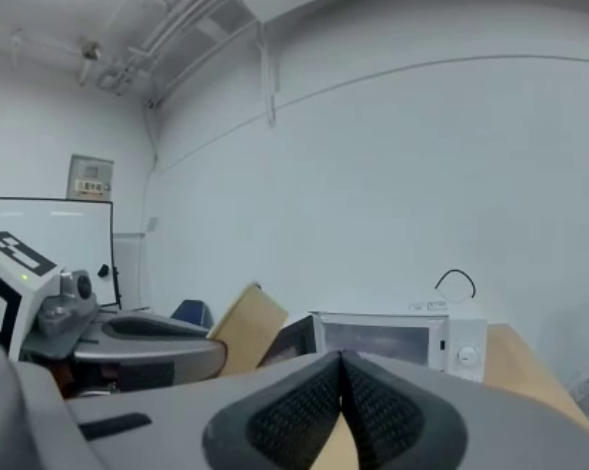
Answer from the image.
### Please report the distance between the lens and the point at x=179, y=139.
1.96 m

### Tell me how far into the scene the point at x=288, y=47 sits, measured from the camera.
1.32 m

### what is distance of the point at x=485, y=242 to the camera
0.70 m

### When you look at this picture and think about how far things are from the camera, which would you say is nearer, the point at x=226, y=363 or the point at x=302, y=262?
the point at x=226, y=363

### How far away from the viewer does the point at x=298, y=277 sit?
1.21 m

